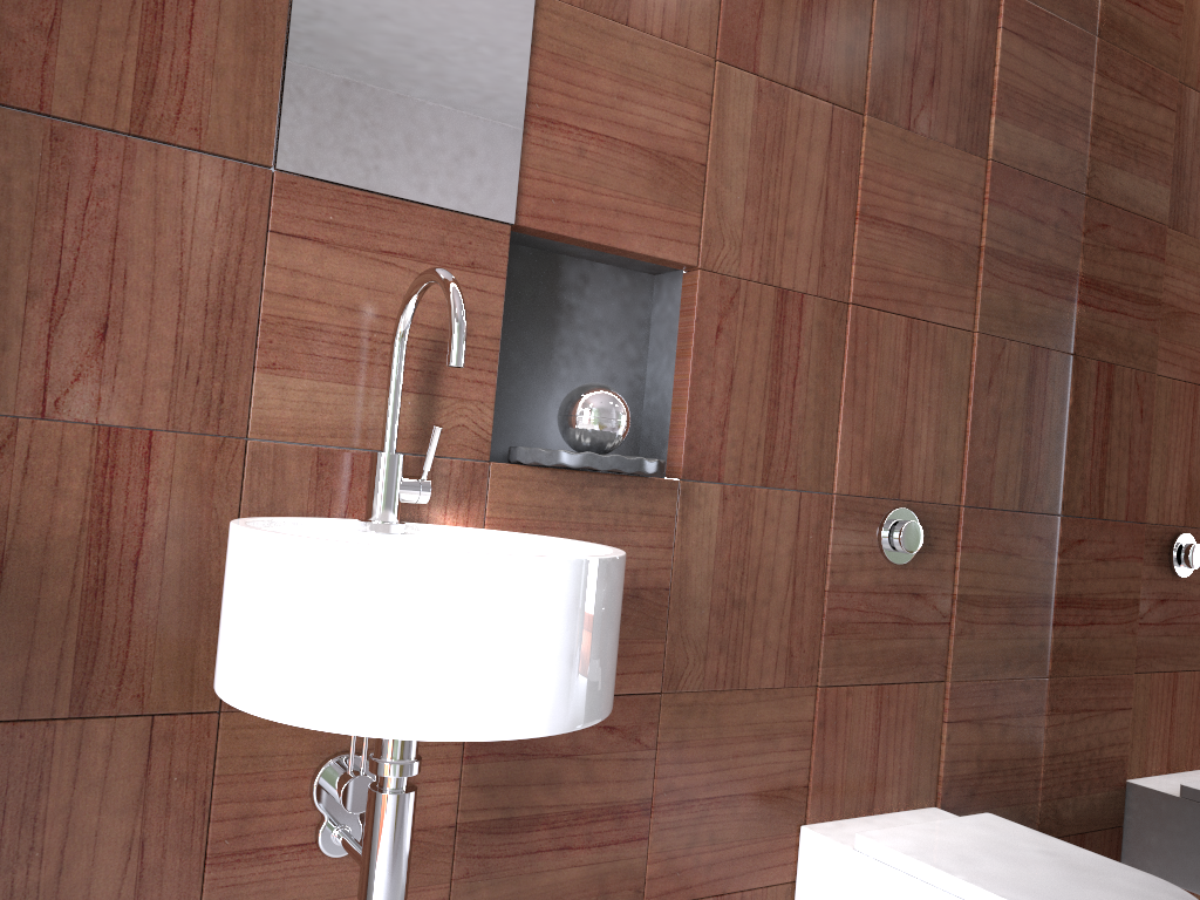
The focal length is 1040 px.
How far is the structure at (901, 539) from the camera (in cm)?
178.3
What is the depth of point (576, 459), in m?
1.45
